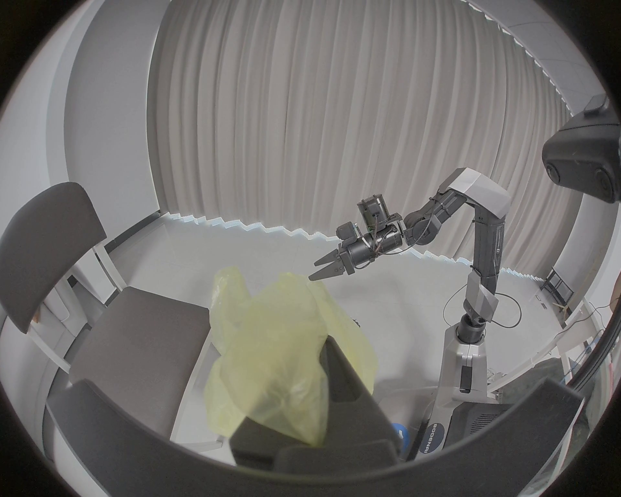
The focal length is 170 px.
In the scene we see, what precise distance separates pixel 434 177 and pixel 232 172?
1.75m

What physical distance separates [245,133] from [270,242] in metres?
0.95

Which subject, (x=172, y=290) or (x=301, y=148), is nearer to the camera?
(x=172, y=290)

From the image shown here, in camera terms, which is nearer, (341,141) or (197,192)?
(341,141)

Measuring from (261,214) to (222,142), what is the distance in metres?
0.76

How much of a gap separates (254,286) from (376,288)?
82.7 cm

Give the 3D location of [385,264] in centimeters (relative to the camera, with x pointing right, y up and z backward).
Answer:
(63.2, -12.6, -136.1)

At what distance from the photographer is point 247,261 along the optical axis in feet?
3.93

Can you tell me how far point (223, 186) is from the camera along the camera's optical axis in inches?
55.71

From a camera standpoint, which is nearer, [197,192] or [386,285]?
[386,285]

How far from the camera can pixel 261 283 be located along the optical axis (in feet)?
3.42

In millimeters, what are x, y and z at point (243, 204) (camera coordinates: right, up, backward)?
(-637, 430, -1489)

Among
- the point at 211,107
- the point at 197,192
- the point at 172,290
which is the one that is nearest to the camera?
the point at 172,290

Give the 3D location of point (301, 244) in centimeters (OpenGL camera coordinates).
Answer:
(-8.3, 4.3, -145.9)

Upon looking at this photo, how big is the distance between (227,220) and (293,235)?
0.72 metres

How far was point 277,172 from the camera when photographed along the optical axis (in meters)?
1.32

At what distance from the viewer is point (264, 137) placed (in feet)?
3.82

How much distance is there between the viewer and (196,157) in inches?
50.52

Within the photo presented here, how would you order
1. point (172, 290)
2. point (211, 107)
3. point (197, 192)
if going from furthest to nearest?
1. point (197, 192)
2. point (211, 107)
3. point (172, 290)

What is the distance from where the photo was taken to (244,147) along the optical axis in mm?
1207

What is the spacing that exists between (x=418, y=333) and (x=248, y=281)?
111.0 centimetres

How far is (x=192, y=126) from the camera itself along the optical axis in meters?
1.11

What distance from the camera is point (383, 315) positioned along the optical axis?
3.073 feet
